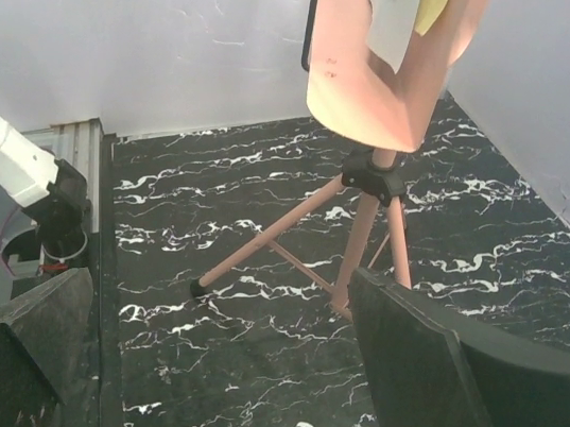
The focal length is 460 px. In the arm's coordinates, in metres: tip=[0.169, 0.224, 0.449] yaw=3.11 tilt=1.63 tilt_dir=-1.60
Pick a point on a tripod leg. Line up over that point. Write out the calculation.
Tripod leg: pixel (332, 188)
Spot straight below the gripper: below the image
Error right in the image ≈ 0.109 m
Error up in the image ≈ 0.238 m
Image right, in the arm's axes = (cos(yaw), sin(yaw)) = (cos(3.11), sin(3.11)) = (-1.000, 0.032)
Image up, in the arm's axes = (-sin(yaw), cos(yaw)) = (-0.032, -1.000)
Move = error right · image right + error up · image up = 0.109 · (-1.000, 0.032) + 0.238 · (-0.032, -1.000) = (-0.117, -0.235) m
New position = tip + move = (0.169, 0.224) + (-0.117, -0.235) = (0.052, -0.011) m
Distance to move = √((-0.117)² + (-0.235)²) = 0.263 m
Lined up already (within 0.02 m)? 0.263 ≥ 0.02, so no
